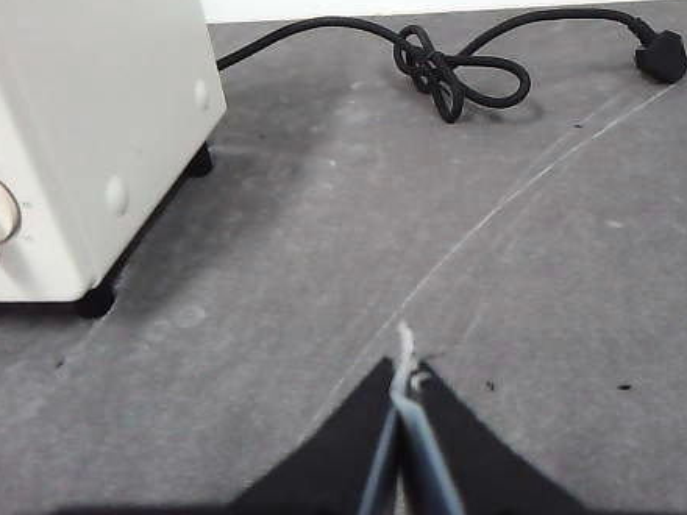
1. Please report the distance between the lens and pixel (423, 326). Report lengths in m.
That's 0.319 m.
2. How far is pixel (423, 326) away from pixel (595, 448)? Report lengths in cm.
Best guess: 9.5 cm.
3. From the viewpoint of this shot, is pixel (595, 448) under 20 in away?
Yes
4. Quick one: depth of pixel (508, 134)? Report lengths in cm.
Looks like 46.8 cm.
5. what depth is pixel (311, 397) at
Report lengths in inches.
Pixel (311, 397) sits about 11.6 in away.
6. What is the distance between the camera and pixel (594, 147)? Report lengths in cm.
It's 43.7 cm away.
